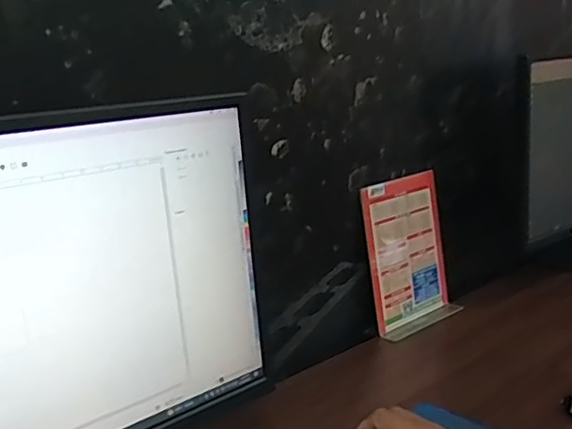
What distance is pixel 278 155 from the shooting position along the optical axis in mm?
715

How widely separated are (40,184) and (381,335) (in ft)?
1.831

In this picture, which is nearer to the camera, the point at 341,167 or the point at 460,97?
the point at 341,167

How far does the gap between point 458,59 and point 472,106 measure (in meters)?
0.074

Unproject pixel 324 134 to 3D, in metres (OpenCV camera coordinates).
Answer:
(0.048, -0.102, 0.754)

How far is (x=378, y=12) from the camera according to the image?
2.540 ft

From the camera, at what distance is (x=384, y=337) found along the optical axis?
84.3 cm

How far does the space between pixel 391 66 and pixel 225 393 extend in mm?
485

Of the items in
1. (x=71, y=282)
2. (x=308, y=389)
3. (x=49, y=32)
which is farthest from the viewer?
(x=308, y=389)

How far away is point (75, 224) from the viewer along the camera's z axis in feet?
1.474

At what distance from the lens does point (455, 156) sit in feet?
3.055

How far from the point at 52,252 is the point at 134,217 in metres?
0.068

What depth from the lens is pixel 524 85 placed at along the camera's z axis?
862 millimetres

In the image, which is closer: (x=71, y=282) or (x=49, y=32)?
(x=71, y=282)

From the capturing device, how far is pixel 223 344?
0.547m

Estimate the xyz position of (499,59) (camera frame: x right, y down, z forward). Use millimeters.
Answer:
(344, -250, 965)

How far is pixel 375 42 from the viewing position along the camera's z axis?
781 millimetres

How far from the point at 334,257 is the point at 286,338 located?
0.125m

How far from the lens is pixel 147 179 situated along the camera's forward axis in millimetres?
480

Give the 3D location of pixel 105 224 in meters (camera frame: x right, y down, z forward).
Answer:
(-0.141, 0.008, 0.466)

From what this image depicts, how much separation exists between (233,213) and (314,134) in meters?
0.247

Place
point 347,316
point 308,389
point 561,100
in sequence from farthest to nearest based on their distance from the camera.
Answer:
point 561,100, point 347,316, point 308,389

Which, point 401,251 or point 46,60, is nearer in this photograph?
point 46,60
